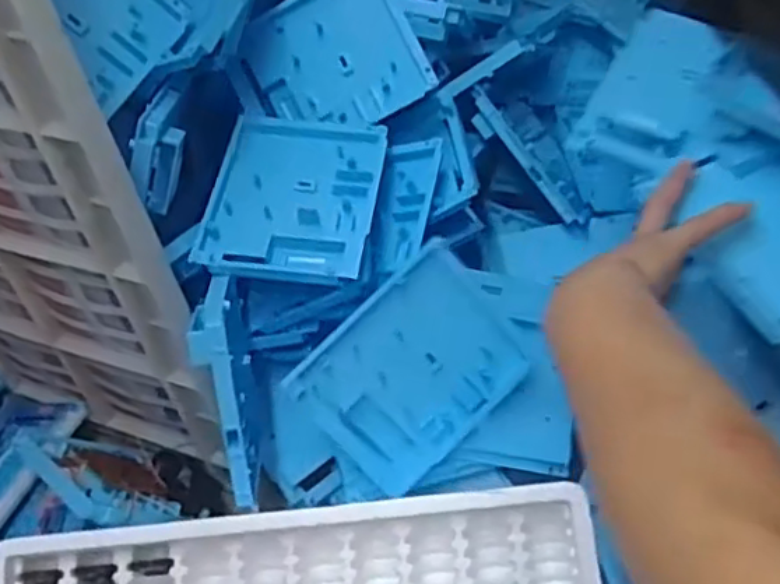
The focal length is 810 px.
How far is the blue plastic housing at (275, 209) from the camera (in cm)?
64.4
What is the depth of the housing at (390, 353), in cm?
61.3
